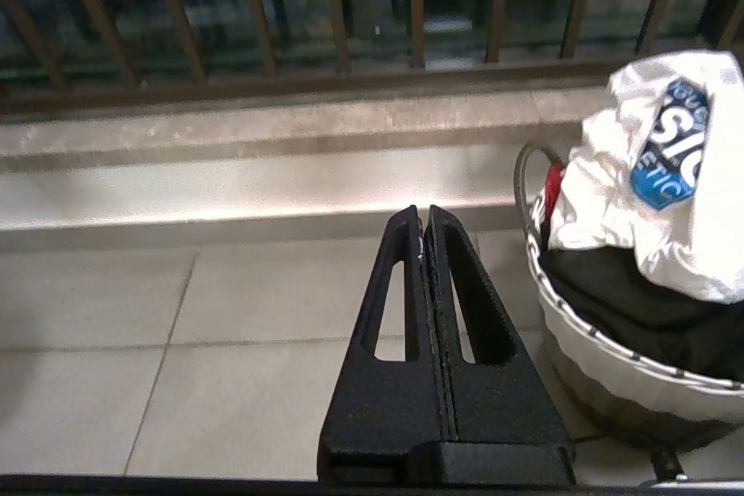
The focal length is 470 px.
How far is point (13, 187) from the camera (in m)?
0.92
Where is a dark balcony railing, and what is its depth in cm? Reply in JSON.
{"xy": [44, 45], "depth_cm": 77.9}
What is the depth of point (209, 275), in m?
0.97
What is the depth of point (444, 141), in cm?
80.5
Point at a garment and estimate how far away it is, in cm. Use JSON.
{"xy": [715, 238], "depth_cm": 44.0}
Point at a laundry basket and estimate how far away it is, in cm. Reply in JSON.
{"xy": [660, 406], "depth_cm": 49.2}
